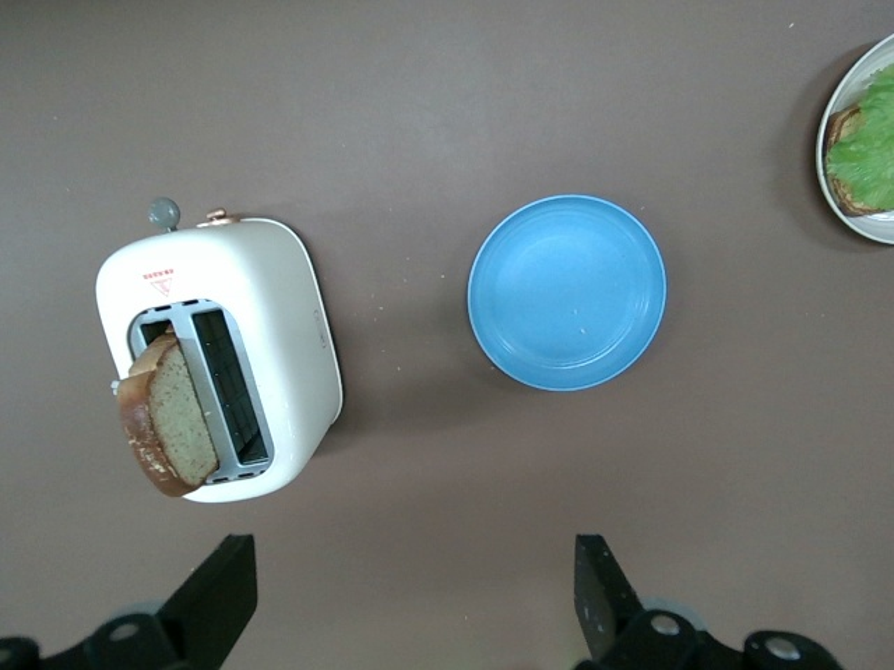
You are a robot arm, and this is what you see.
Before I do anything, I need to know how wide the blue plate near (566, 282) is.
roughly 19.7 cm
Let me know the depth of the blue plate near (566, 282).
roughly 55.1 cm
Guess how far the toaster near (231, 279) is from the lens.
roughly 40.1 cm
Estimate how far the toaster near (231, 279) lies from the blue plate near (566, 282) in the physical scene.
roughly 31.9 cm
